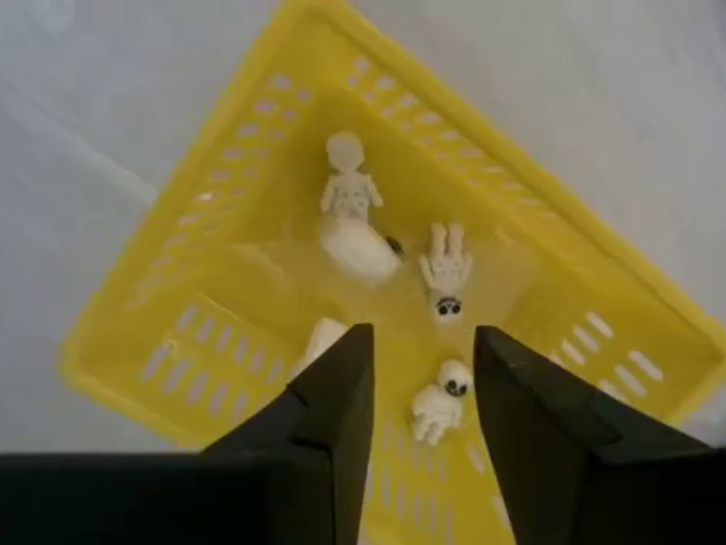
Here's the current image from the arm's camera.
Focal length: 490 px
Is the camera closer to the surface at (74, 49) than to the surface at (525, 327)?
A: No B: Yes
Answer: B
What's the range from the camera to the surface at (295, 233)?
A: 111 mm B: 173 mm C: 270 mm D: 71 mm
Answer: B
How far is the surface at (133, 436) to the surface at (115, 82)?
A: 133 mm B: 34 mm C: 54 mm D: 84 mm
Answer: A
